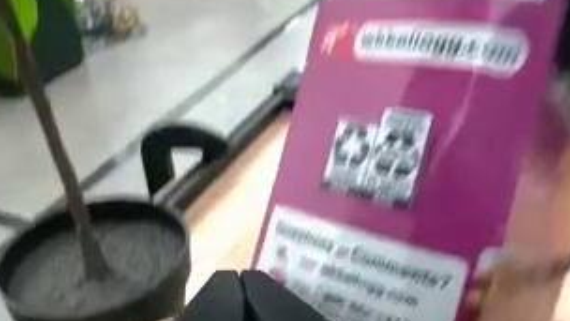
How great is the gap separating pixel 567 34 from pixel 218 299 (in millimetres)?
75

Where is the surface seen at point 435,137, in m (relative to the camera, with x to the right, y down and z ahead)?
(0.025, -0.004, 0.110)

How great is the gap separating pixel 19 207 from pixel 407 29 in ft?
7.95

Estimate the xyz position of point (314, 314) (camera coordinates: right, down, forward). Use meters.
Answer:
(0.004, 0.022, 0.087)

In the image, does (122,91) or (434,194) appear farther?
(122,91)

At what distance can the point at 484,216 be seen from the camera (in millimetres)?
110

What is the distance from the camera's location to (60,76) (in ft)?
11.78

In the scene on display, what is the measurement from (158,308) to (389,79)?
25.6 centimetres

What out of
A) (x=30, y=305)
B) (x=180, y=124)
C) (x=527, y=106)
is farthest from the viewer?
(x=180, y=124)

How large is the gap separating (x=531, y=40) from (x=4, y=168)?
2805 millimetres

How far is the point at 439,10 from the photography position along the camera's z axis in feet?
0.36

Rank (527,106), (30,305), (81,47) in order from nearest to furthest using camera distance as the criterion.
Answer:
1. (527,106)
2. (30,305)
3. (81,47)

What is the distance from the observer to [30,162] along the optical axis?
2607 millimetres

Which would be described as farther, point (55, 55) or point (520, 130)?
point (55, 55)

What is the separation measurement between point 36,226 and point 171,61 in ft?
10.96

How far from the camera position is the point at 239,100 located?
3.00 meters

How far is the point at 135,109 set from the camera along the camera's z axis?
301.6 cm

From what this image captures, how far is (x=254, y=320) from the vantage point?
8.6cm

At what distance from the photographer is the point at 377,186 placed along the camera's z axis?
11.5 cm

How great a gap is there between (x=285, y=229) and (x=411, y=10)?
0.155ft

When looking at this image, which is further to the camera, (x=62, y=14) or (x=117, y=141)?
(x=62, y=14)

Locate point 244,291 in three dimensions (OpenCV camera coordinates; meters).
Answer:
(-0.006, 0.020, 0.094)

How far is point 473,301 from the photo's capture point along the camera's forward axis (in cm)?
11.1
